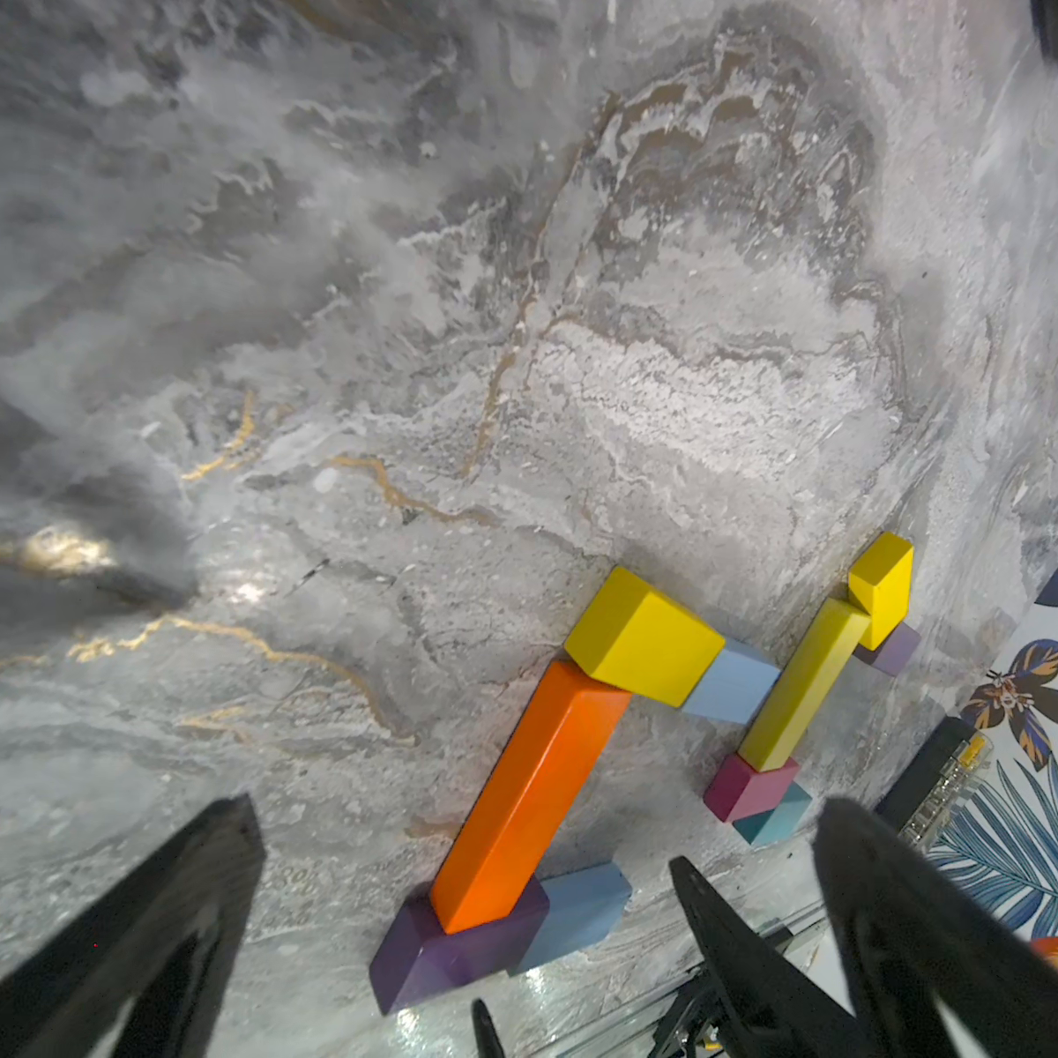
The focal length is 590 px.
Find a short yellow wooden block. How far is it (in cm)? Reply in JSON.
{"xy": [640, 644], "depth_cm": 18.0}
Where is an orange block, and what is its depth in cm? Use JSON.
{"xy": [576, 711], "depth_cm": 17.9}
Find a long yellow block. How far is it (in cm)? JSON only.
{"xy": [840, 626], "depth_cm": 28.7}
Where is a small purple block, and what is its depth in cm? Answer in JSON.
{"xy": [428, 960], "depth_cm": 19.1}
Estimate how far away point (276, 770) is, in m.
0.140
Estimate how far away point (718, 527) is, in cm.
20.6
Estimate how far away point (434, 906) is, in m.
0.195
